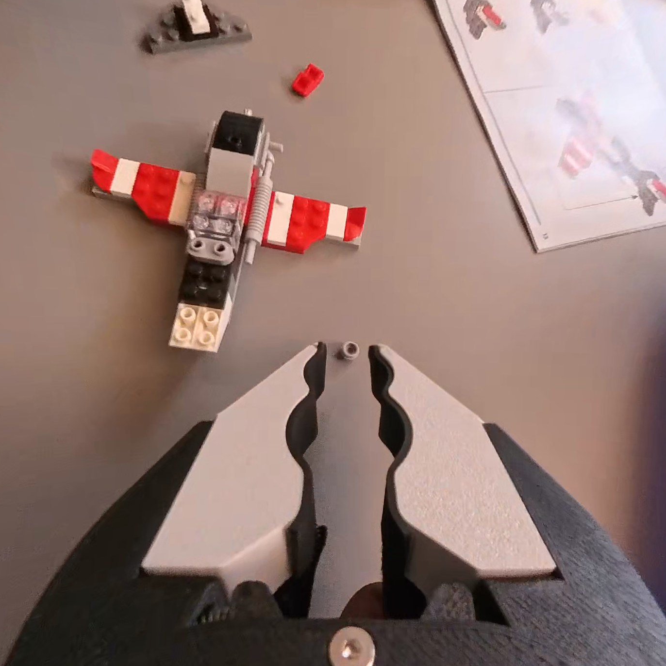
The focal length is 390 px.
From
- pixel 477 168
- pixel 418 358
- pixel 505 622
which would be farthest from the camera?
pixel 477 168

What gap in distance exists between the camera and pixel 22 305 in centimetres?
15.9

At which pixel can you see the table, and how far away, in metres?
(13, 371), 0.149 metres

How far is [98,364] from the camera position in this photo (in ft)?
0.505

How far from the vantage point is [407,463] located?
8.1 cm

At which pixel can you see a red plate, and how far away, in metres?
[308,80], 0.208 metres

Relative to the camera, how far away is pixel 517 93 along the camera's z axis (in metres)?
0.229

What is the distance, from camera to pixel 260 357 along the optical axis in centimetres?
16.2

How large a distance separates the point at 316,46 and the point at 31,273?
0.174m

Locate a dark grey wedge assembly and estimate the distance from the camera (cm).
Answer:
(194, 25), 20.4 cm

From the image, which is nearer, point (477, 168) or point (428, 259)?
point (428, 259)

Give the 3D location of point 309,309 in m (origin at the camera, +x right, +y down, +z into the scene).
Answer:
(-0.009, -0.009, 0.172)

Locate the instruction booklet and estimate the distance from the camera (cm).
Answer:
[568,94], 23.4 cm

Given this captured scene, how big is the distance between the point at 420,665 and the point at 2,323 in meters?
0.180

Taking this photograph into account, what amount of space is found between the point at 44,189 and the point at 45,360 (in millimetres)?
74

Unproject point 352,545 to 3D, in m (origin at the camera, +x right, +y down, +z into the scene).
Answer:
(0.008, 0.082, 0.140)

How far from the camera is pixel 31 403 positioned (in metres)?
0.146

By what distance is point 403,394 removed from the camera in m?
0.104

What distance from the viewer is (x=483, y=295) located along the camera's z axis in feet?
0.605

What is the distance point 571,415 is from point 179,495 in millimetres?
167

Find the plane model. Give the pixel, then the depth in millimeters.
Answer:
[220,210], 152 millimeters

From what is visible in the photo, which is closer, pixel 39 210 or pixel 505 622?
pixel 505 622
